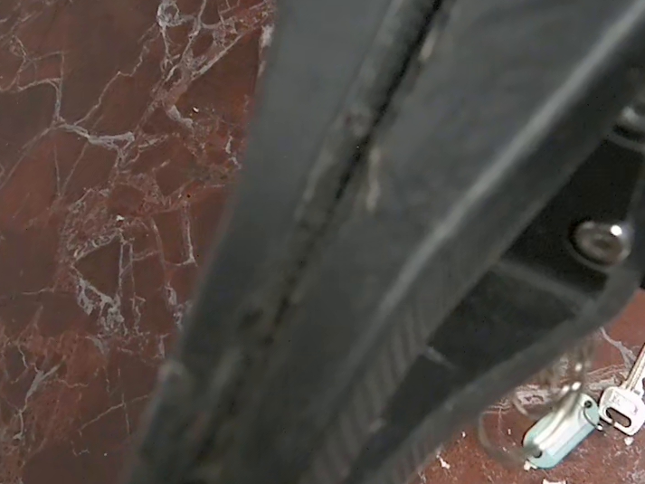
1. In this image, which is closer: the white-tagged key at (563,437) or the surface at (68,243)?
white-tagged key at (563,437)
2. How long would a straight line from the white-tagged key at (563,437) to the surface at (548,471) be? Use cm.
2.0
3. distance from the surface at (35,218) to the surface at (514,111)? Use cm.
52.3
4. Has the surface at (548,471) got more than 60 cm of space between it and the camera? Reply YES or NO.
NO.
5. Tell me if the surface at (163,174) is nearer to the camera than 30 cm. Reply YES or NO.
NO.
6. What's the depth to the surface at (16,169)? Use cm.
53.8
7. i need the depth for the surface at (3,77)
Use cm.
59.1
